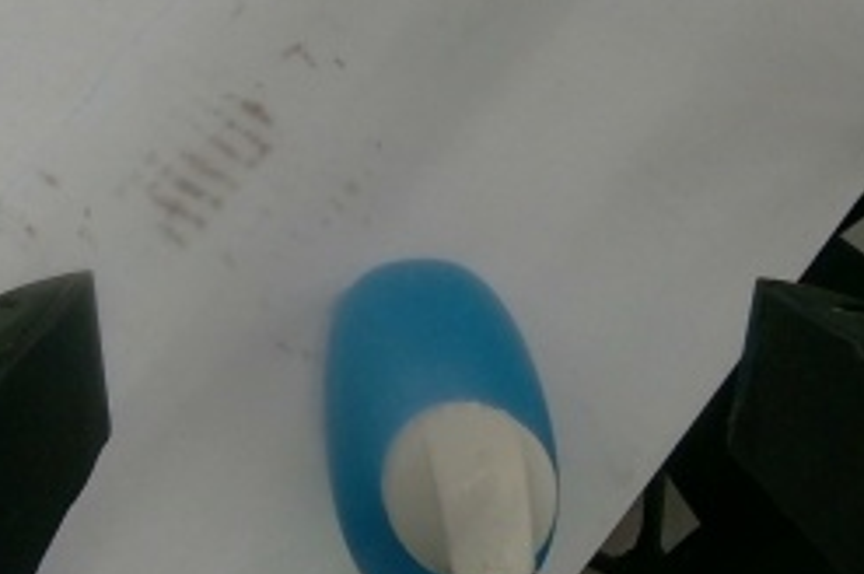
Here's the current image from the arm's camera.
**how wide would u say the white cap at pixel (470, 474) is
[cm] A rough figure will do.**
Around 3 centimetres across.

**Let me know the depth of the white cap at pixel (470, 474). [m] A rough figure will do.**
About 0.14 metres.

